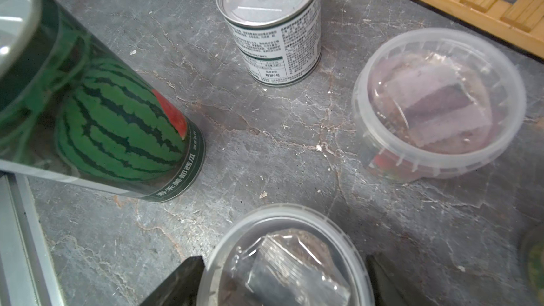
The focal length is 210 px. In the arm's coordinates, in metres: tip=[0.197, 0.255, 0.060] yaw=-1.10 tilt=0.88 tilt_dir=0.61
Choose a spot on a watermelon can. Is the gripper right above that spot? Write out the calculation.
Watermelon can: pixel (80, 124)
Spot straight below the gripper: (285, 272)
Gap right in the picture ~ -0.085 m
Gap up in the picture ~ 0.056 m
Picture right, in the arm's axes = (cos(yaw), sin(yaw)) = (cos(-1.10), sin(-1.10)) = (0.454, -0.891)
Picture up, in the arm's axes = (-sin(yaw), cos(yaw)) = (0.891, 0.454)
Move = gap right * picture right + gap up * picture up = -0.085 * (0.454, -0.891) + 0.056 * (0.891, 0.454) = (0.011, 0.101) m
Goal = tip + move = (0.197, 0.255) + (0.011, 0.101) = (0.208, 0.356) m
Distance to move = sqrt(0.011**2 + 0.101**2) = 0.102 m
Lined up (within 0.02 m)? 0.102 >= 0.02, so no
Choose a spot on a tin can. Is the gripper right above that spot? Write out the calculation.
Tin can: pixel (268, 0)
Spot straight below the gripper: (285, 272)
Gap right in the picture ~ -0.011 m
Gap up in the picture ~ 0.158 m
Picture right, in the arm's axes = (cos(yaw), sin(yaw)) = (cos(-1.10), sin(-1.10)) = (0.454, -0.891)
Picture up, in the arm's axes = (-sin(yaw), cos(yaw)) = (0.891, 0.454)
Move = gap right * picture right + gap up * picture up = -0.011 * (0.454, -0.891) + 0.158 * (0.891, 0.454) = (0.136, 0.082) m
Goal = tip + move = (0.197, 0.255) + (0.136, 0.082) = (0.333, 0.337) m
Distance to move = sqrt(0.136**2 + 0.082**2) = 0.159 m
Lined up (within 0.02 m)? 0.159 >= 0.02, so no
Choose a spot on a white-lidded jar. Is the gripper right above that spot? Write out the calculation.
White-lidded jar: pixel (440, 84)
Spot straight below the gripper: (285, 272)
Gap right in the picture ~ 0.078 m
Gap up in the picture ~ 0.079 m
Picture right, in the arm's axes = (cos(yaw), sin(yaw)) = (cos(-1.10), sin(-1.10)) = (0.454, -0.891)
Picture up, in the arm's axes = (-sin(yaw), cos(yaw)) = (0.891, 0.454)
Move = gap right * picture right + gap up * picture up = 0.078 * (0.454, -0.891) + 0.079 * (0.891, 0.454) = (0.106, -0.034) m
Goal = tip + move = (0.197, 0.255) + (0.106, -0.034) = (0.303, 0.221) m
Distance to move = sqrt(0.106**2 + (-0.034)**2) = 0.111 m
Lined up (within 0.02 m)? 0.111 >= 0.02, so no
